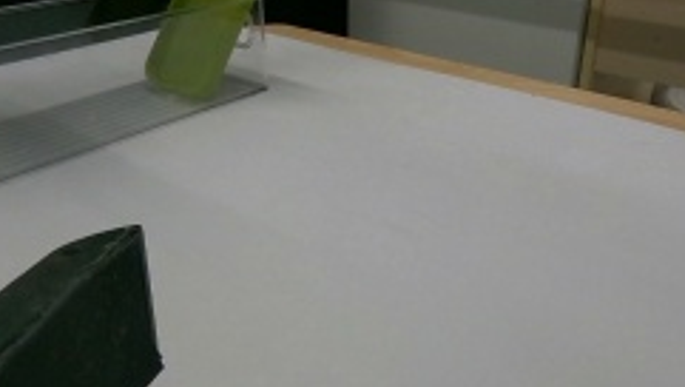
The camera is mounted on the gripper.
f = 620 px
**Work out how far the point at (549, 78) is from the point at (157, 175). (in feet)**
4.5 ft

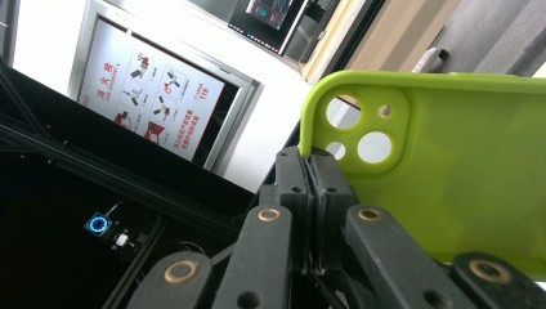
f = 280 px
**Work out how far the point at (518, 28) is from the case seen at (452, 174). (in feet)**
5.4 ft

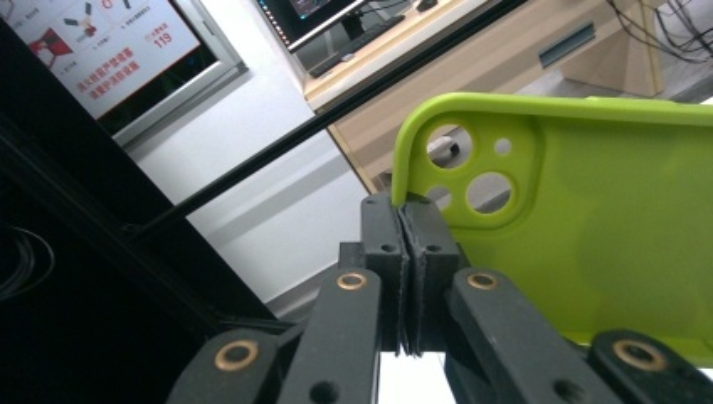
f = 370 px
**Work out how far the point at (224, 130) is from the point at (392, 281). (in feet)**
4.4 ft

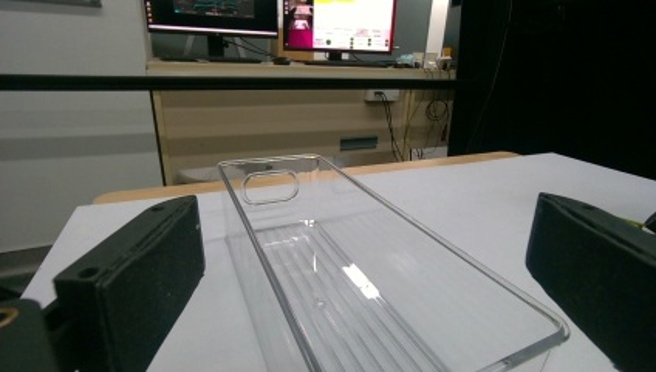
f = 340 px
**Work out how far the empty tray seen at (341, 272) is from the point at (30, 121). (in feet)**
4.5 ft

